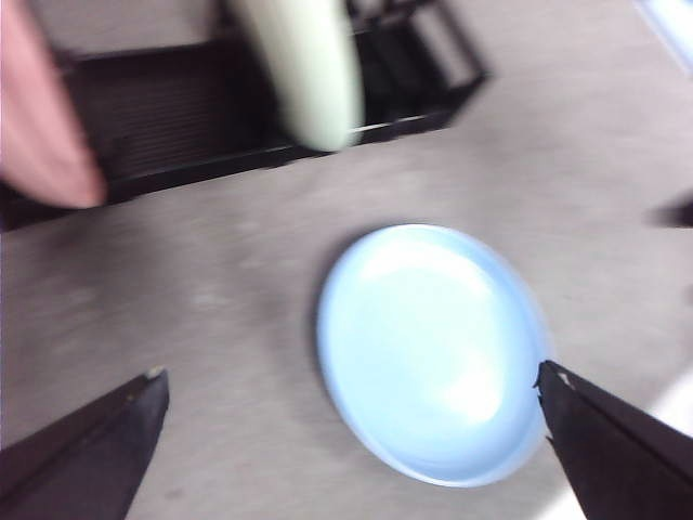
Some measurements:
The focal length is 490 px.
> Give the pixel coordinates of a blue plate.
column 433, row 352
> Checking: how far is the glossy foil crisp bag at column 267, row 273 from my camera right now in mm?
Not visible
